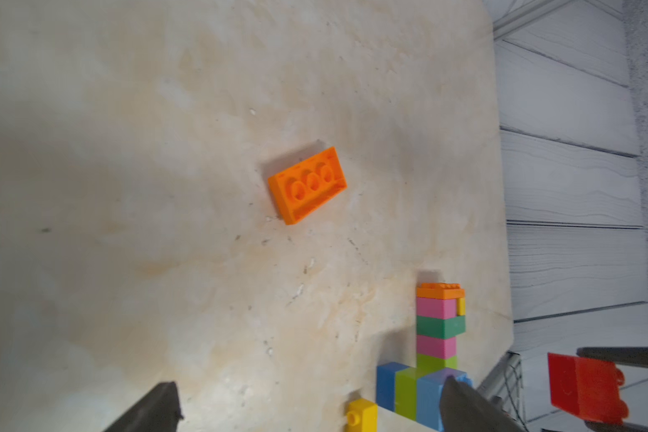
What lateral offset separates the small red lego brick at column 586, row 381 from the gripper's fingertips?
right by 161 millimeters
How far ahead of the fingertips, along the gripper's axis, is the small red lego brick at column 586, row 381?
43 millimeters
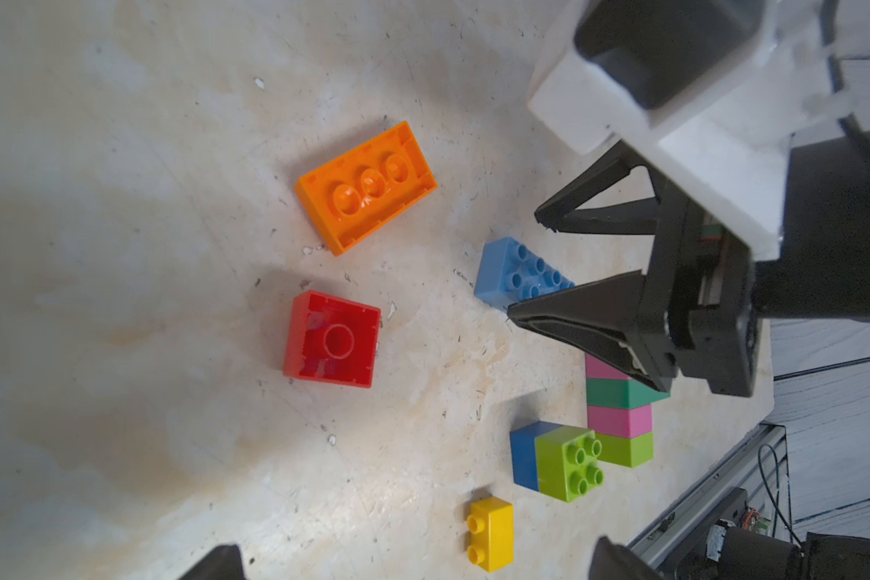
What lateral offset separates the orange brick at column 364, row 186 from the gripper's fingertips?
left by 19 millimeters
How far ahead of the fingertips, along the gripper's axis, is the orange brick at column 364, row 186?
116 millimeters
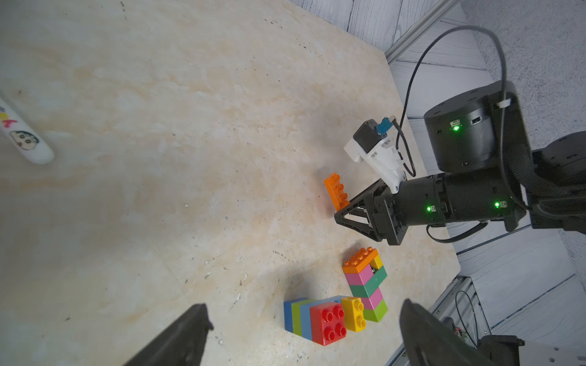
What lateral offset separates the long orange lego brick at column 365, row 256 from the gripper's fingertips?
right by 108 millimeters
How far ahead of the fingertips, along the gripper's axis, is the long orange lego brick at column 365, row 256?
197 millimeters
